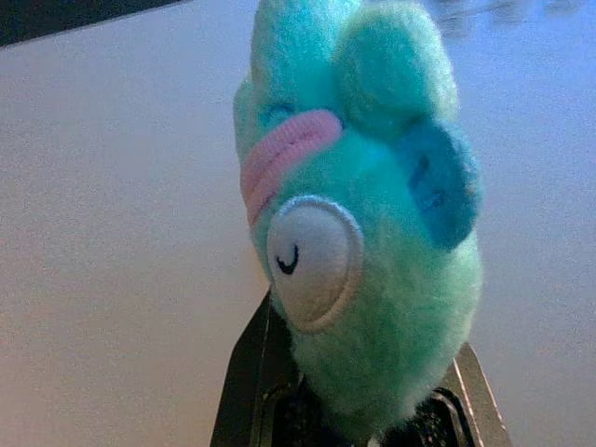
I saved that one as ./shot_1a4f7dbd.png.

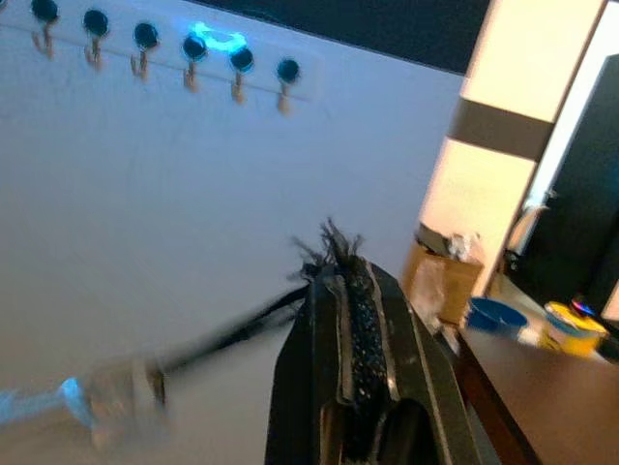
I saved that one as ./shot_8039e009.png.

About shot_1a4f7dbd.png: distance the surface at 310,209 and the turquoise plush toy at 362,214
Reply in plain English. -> The 3D distance between the surface at 310,209 and the turquoise plush toy at 362,214 comes to 0.8 cm.
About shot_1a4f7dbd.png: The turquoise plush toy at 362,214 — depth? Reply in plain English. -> The camera sees the turquoise plush toy at 362,214 at a depth of 5.7 cm.
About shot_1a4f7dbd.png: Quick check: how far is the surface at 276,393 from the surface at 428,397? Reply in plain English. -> The real-world distance between the surface at 276,393 and the surface at 428,397 is approximately 2.5 cm.
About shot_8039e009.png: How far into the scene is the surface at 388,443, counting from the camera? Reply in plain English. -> The surface at 388,443 lies at roughly 6.9 cm from the camera.
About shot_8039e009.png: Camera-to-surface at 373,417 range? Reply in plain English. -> The surface at 373,417 sits 6.9 cm from the camera.
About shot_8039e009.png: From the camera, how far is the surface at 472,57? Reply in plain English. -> The estimated depth of the surface at 472,57 from the camera is 40.3 cm.
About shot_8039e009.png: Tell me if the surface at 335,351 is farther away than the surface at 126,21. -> Nope
